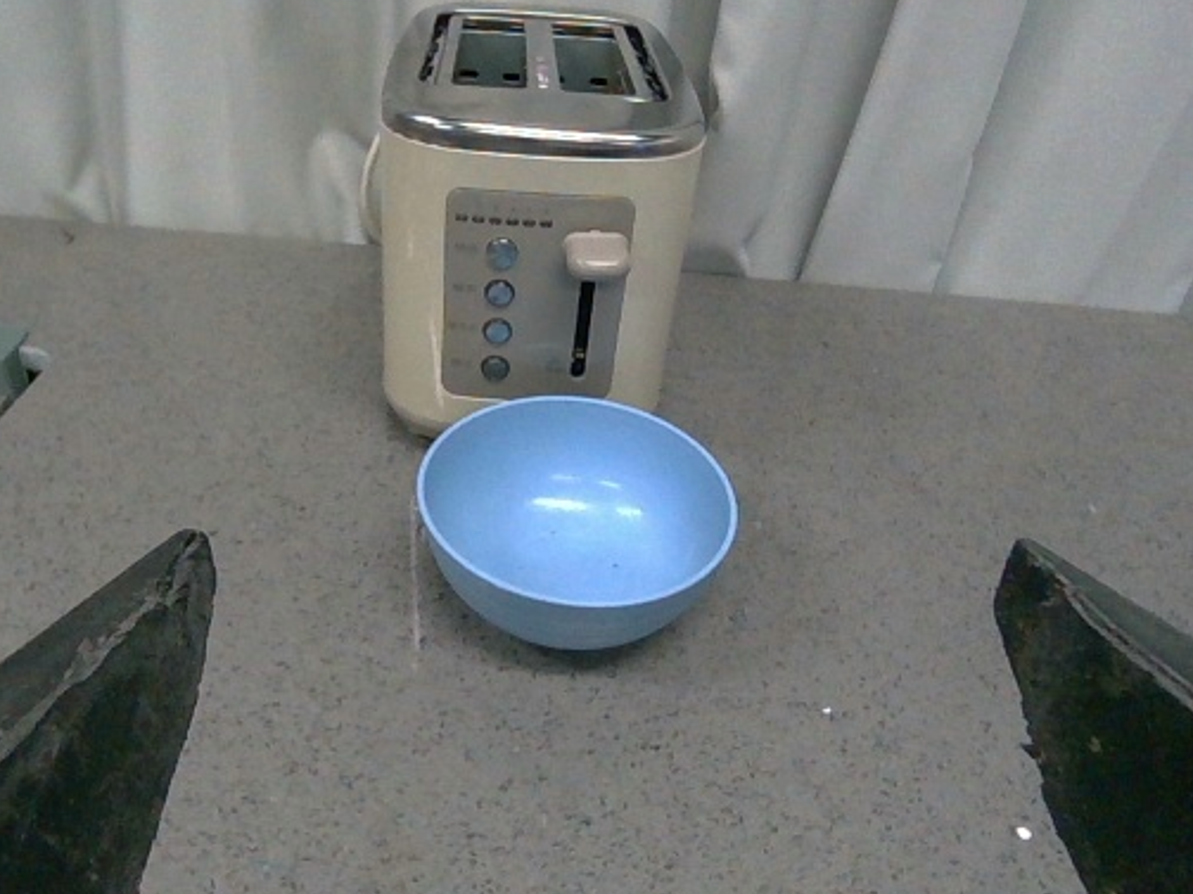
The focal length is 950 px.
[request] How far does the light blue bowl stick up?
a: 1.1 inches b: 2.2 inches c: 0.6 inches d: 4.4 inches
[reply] b
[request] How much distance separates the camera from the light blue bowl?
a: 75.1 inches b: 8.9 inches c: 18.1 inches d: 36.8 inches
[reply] c
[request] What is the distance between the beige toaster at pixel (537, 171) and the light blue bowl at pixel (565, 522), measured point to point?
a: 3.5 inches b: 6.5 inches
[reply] b
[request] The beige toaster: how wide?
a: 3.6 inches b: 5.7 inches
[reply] b
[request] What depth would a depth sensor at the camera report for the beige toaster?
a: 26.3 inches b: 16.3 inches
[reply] b
